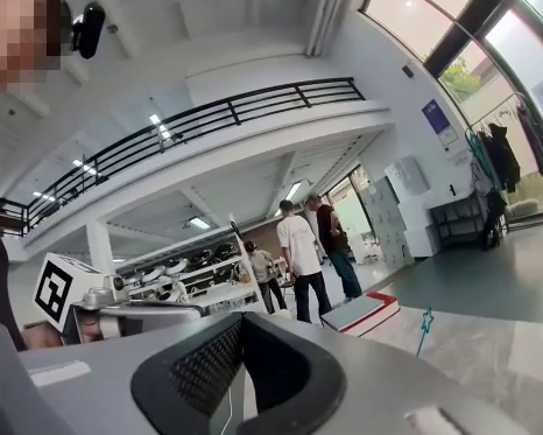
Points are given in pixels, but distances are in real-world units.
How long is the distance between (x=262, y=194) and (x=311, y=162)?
1483mm

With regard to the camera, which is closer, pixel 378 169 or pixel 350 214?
pixel 378 169

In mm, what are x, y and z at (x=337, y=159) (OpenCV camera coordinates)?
(1707, -1489, 4376)

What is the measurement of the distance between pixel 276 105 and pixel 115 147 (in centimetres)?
284.5

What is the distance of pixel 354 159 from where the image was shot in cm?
409.5

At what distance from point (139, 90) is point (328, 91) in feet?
13.27

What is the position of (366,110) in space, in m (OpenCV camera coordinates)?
(1.625, -1.776, 2.578)

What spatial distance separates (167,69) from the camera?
2.64 metres

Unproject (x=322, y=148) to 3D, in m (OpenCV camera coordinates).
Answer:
(1.052, -1.396, 3.475)

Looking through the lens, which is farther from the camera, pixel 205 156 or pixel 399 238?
pixel 399 238

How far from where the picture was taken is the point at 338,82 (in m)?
2.98

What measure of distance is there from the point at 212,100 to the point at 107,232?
2.90m

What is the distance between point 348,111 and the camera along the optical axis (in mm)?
2499

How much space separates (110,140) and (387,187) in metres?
6.97

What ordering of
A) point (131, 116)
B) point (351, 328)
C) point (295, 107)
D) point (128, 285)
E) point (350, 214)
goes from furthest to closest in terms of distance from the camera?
point (350, 214)
point (131, 116)
point (295, 107)
point (128, 285)
point (351, 328)

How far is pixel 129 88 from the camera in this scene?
2.61 metres

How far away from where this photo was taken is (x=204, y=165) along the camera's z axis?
2.13 m

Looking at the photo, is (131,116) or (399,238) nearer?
(399,238)

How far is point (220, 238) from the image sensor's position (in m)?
2.37

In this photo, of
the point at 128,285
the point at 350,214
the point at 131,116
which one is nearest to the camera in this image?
the point at 128,285

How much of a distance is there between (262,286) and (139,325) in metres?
2.93

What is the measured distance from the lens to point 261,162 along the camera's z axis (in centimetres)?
306.6

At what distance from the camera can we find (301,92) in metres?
2.78
